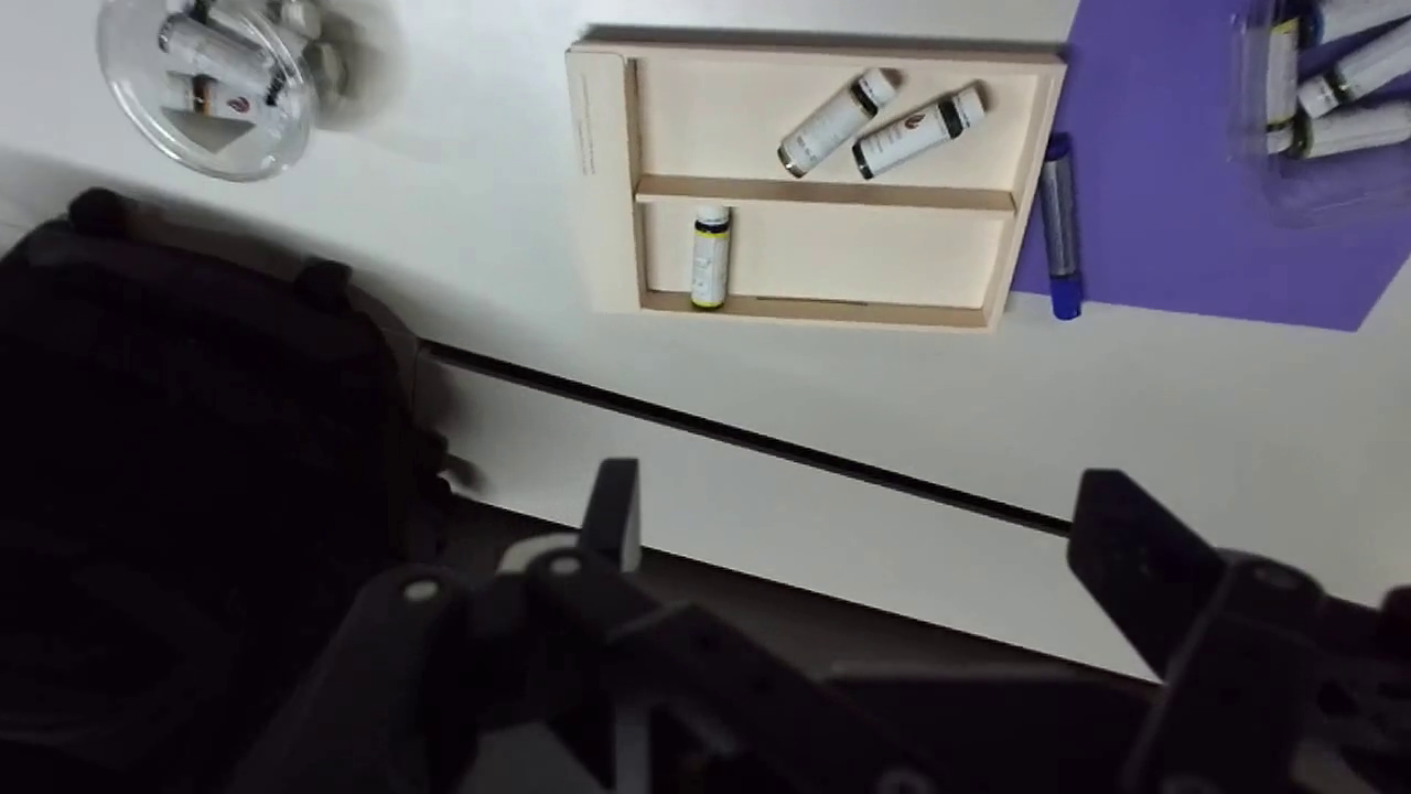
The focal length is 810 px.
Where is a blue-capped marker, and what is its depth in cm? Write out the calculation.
Location: (1062, 225)
Opposite edges: (1053, 134), (1067, 319)
Apparent span = √((1067 − 1053)² + (319 − 134)²) = 186 px
True span ≈ 12.8 cm
Depth = focal length × true span ÷ apparent span = 810 × 12.8 ÷ 186 = 55.7 cm
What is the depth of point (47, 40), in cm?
52.6
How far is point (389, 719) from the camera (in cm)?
8.5
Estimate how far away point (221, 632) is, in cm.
50.0
